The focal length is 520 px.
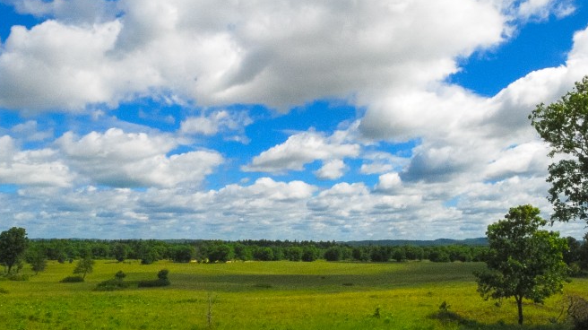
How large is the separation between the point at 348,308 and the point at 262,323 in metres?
11.7

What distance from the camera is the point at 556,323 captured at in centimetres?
3039

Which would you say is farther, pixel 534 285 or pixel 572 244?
pixel 534 285

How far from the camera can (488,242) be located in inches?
1353

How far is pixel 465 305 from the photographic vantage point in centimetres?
4357

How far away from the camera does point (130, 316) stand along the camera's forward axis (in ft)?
130

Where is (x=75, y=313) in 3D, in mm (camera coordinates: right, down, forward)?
(-16278, 11248, 41480)

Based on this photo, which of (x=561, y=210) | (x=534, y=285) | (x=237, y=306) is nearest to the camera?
(x=561, y=210)

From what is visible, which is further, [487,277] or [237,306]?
[237,306]

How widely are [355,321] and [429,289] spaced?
3976 cm

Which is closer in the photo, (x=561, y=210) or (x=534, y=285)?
(x=561, y=210)

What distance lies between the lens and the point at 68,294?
232 feet

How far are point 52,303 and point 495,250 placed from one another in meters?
41.1

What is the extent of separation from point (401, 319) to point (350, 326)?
4.67 m

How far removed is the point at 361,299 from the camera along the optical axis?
5550 cm

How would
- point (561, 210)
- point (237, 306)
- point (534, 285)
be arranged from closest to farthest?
point (561, 210) < point (534, 285) < point (237, 306)

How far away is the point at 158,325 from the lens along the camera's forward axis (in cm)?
3388

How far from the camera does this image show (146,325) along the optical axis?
3360 centimetres

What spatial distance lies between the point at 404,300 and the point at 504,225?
18.7 m

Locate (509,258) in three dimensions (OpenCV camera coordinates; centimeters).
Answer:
(1369, 592, 3176)

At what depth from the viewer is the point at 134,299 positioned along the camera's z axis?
60.9 meters

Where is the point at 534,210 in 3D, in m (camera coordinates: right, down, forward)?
(16.20, 3.05, 33.46)

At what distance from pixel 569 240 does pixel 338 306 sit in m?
24.6
